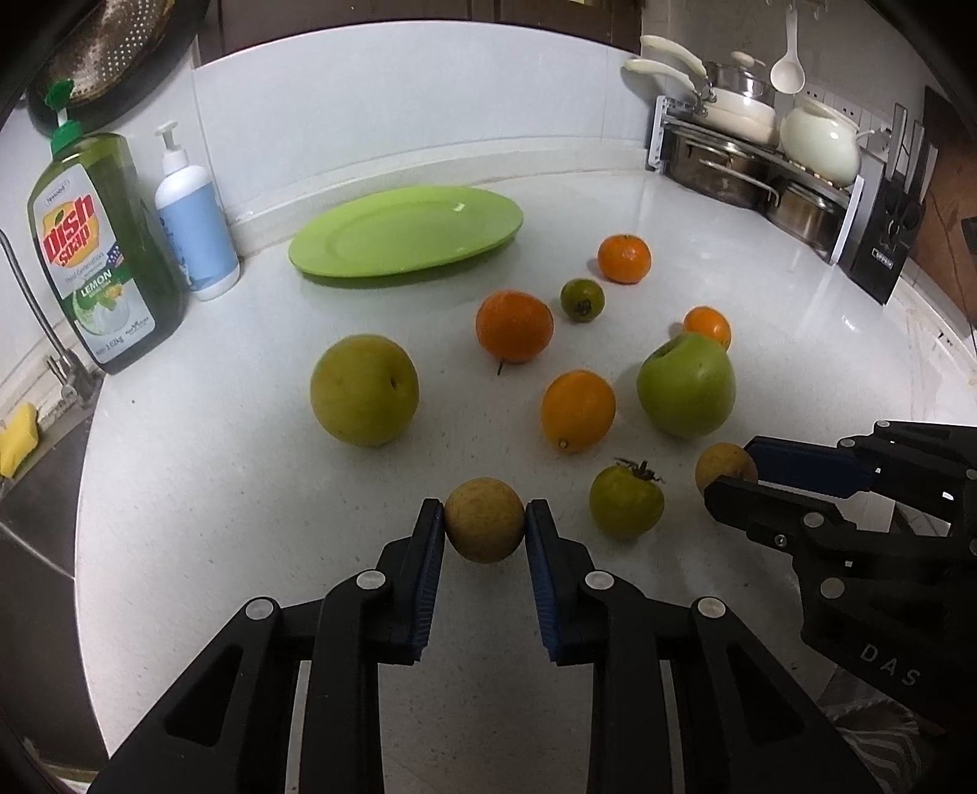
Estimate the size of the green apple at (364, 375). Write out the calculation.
Real span: about 4.7 cm
Opposite edges: (364, 335), (364, 446)
Span in the image = 446 - 335 = 111 px
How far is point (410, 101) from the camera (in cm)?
32.2
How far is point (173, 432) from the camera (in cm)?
17.8
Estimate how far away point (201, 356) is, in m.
0.225
